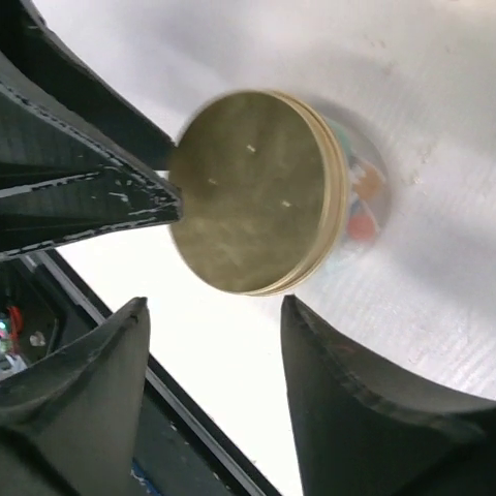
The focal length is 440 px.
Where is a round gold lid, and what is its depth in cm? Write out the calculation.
Pixel: (246, 169)
Edges: (246, 92), (246, 292)
Apparent span = 292 − 92 = 200 px
Real span ≈ 7.9 cm
Distance = focal length × real span / apparent span = 440 × 7.9 / 200 = 17.4 cm
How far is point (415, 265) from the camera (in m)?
0.20
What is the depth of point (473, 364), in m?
0.19
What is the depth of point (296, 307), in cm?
13.1
